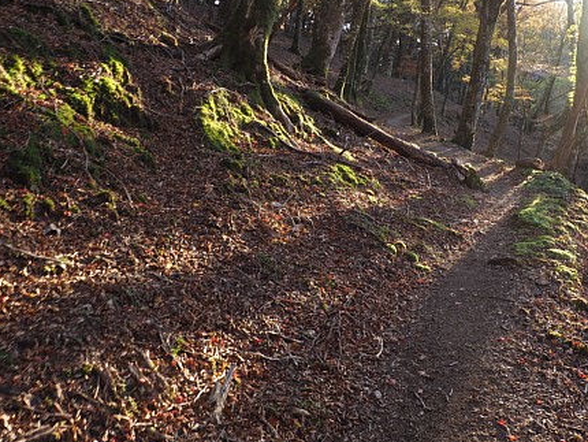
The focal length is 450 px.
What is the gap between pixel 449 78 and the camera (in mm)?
48655

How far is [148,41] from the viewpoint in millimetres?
7828

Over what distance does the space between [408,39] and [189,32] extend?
43.9m

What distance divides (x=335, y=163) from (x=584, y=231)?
6492 mm

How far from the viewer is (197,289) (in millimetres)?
4446

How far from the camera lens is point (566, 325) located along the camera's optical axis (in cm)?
605

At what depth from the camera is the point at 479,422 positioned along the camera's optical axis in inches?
161

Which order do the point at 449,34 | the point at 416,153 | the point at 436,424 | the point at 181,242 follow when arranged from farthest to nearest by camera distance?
1. the point at 449,34
2. the point at 416,153
3. the point at 181,242
4. the point at 436,424

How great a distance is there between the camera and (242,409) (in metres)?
3.59

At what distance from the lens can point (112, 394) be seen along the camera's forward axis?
10.4 ft

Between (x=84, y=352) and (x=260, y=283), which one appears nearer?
(x=84, y=352)

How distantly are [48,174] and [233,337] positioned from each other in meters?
2.43

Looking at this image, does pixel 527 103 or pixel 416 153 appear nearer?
pixel 416 153

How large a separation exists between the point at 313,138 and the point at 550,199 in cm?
725

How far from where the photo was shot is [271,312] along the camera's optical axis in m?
4.68

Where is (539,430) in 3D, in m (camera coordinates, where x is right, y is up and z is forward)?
(2.30, -1.96, 4.11)

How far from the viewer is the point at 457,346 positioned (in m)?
5.13

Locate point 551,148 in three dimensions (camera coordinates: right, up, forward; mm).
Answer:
(24108, 6776, 40962)

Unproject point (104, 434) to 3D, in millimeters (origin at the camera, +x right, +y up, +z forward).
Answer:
(-1215, -1374, 2954)

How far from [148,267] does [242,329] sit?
3.53 ft

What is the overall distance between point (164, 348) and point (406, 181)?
7411mm

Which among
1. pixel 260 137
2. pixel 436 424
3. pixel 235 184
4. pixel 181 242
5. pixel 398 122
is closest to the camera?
pixel 436 424

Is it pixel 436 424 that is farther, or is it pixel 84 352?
pixel 436 424
